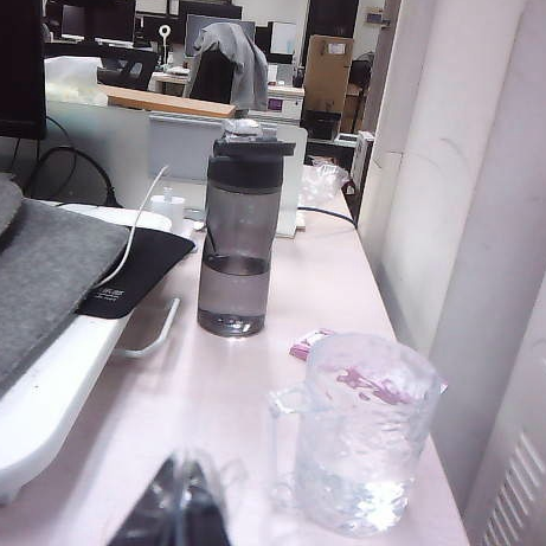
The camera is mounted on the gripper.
Which is farther out, the mug at (363, 441) or the dark grey bottle at (238, 239)?
A) the mug
B) the dark grey bottle
-> B) the dark grey bottle
What width must the gripper clear to close on the dark grey bottle at (238, 239)?
A) 3.6 centimetres
B) 6.3 centimetres
-> B) 6.3 centimetres
Please estimate the real-world length of the dark grey bottle at (238, 239), taking its longest visible dimension.
A) 67.5 centimetres
B) 35.9 centimetres
C) 19.0 centimetres
D) 127.2 centimetres
-> C) 19.0 centimetres
